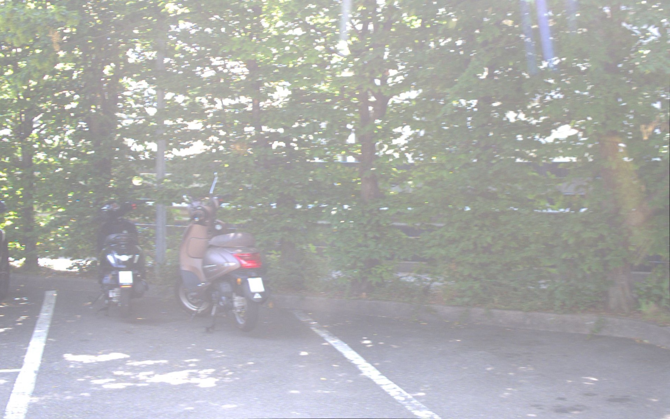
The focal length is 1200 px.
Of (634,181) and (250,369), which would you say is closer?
(250,369)

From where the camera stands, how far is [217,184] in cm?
1231

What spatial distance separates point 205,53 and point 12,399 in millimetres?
6208

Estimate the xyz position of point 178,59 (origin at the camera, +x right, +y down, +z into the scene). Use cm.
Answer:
(-179, -167, 1387)

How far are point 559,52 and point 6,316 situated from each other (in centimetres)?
590

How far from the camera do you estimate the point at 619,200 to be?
993 cm

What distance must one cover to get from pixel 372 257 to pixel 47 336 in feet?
10.3

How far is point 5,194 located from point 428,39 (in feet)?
21.2

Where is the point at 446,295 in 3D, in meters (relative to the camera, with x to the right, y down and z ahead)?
(1.12, 0.88, 11.72)

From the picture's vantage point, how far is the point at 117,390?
8096 mm

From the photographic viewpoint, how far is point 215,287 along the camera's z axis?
10.6 meters

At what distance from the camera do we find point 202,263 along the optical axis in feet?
36.6

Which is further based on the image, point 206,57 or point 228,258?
point 206,57

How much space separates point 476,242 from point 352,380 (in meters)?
2.96

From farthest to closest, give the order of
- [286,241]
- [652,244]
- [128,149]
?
[128,149] → [286,241] → [652,244]

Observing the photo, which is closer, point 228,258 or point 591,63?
point 591,63

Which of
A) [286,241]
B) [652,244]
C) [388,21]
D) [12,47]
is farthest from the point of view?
[12,47]

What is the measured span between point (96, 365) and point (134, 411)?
1.84m

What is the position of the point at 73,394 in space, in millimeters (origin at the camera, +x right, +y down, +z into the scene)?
(-1713, 1243, 7903)

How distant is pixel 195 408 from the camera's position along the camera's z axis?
7541 mm

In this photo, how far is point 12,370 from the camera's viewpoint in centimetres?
892

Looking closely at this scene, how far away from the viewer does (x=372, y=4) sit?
943 cm

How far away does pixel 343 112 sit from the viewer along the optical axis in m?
11.3
